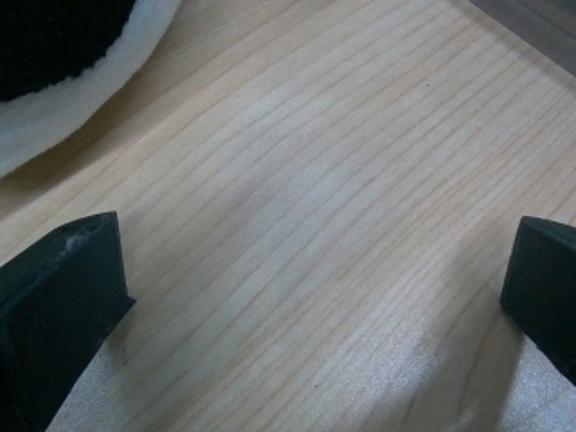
> farther from camera: the panda at pixel (4, 99) or the spot at pixel (157, 51)?
The spot at pixel (157, 51)
> farther from camera: the spot at pixel (454, 96) or the spot at pixel (123, 380)?
The spot at pixel (454, 96)
> farther from camera: the spot at pixel (303, 110) or the spot at pixel (387, 346)?
The spot at pixel (303, 110)
> Is the spot at pixel (49, 200) at less than 5 centimetres from the camera? Return a boolean.
False
> I want to know how far the spot at pixel (443, 204) is from the camera. [centimeters] Round it. Don't use digits.
Eleven centimetres
